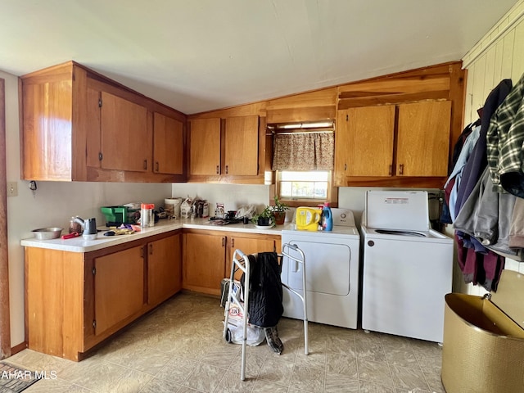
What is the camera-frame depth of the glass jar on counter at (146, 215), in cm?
262.9
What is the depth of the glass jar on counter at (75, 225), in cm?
218.0
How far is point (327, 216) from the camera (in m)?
2.447
